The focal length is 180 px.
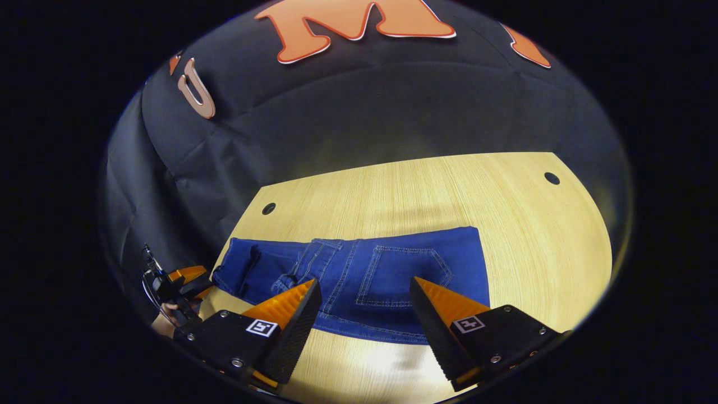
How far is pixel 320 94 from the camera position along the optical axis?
1.069 ft

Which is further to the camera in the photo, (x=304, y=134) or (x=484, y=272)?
(x=304, y=134)

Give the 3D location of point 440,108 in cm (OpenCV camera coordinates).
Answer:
(18.2, -25.1, 31.9)

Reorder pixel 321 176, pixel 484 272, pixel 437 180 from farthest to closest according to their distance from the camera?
pixel 321 176
pixel 437 180
pixel 484 272

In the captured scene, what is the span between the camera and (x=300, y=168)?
0.565 meters

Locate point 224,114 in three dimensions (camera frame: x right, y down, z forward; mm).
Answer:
(-421, -324, 360)

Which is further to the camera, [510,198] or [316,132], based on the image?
[316,132]

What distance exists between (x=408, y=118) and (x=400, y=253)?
33.3 cm

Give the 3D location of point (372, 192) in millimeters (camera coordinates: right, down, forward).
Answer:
(32, -40, 447)

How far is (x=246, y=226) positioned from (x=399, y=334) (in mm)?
602

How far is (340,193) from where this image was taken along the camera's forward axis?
0.488 m

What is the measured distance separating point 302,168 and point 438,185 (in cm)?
42.1

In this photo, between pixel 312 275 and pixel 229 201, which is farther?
pixel 229 201

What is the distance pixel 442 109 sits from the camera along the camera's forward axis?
0.321 m

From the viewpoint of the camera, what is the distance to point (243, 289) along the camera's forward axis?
0.957 ft

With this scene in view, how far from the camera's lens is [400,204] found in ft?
1.282

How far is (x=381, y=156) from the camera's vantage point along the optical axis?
0.485m

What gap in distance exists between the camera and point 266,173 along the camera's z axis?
0.603 m

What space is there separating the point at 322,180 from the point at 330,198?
0.363 feet

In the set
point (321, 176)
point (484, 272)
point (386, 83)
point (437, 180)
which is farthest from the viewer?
point (321, 176)

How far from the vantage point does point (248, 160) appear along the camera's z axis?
538 millimetres

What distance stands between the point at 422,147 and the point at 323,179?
0.320m

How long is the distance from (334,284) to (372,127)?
1.286 feet
